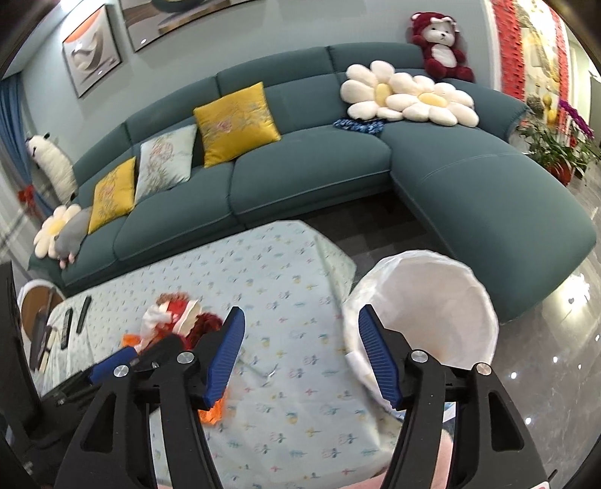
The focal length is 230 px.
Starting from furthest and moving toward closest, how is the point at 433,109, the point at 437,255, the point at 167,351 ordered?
the point at 433,109 → the point at 437,255 → the point at 167,351

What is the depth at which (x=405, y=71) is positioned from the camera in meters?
1.156

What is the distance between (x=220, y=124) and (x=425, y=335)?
1305 millimetres

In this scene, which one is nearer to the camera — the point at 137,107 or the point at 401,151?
the point at 401,151

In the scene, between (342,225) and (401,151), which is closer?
(401,151)

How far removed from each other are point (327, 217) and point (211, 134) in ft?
2.634

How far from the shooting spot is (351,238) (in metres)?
1.138

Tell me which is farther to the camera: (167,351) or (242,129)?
(242,129)

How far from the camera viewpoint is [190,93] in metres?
1.155

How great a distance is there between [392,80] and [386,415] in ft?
5.161

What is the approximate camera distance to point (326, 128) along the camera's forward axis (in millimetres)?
1139

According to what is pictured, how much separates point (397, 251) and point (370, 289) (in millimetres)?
723

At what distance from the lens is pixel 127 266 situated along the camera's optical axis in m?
0.990

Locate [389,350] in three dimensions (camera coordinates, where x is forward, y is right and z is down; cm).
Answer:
(8.2, 3.5, 4.2)

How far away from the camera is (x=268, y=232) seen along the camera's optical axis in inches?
22.84

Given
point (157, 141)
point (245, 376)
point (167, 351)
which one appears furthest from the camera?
point (157, 141)

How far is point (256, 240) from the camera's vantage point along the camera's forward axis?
571mm

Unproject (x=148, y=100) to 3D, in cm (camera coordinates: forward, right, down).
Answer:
(115.5, -106.1, -102.4)

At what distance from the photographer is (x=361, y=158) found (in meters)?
0.910

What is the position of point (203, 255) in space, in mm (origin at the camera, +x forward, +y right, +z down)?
(581, -256, 28)

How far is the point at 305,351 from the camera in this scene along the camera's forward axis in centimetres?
34.9

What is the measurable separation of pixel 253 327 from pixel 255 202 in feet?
2.050

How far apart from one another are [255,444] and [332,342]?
0.686 feet
